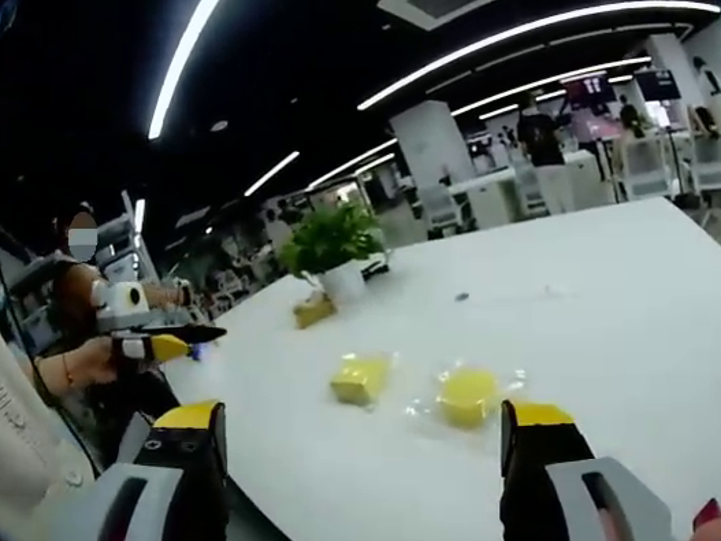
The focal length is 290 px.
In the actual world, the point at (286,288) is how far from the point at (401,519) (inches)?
61.9
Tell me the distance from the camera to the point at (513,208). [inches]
118.8
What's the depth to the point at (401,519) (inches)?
8.5
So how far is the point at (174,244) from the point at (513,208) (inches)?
236.7
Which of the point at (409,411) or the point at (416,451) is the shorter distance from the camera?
point at (416,451)
